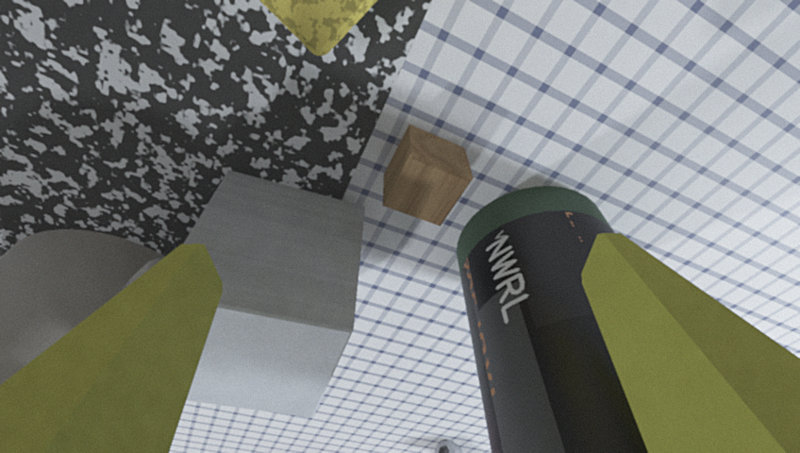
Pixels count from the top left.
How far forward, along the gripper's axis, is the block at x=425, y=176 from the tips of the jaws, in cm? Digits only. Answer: 3.5
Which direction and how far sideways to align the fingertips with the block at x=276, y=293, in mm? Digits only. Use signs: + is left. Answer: 33
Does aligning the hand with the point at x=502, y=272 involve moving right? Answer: Yes
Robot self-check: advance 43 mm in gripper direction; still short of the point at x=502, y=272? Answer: No
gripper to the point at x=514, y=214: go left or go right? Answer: right
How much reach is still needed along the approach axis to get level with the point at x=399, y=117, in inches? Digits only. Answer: 2.2
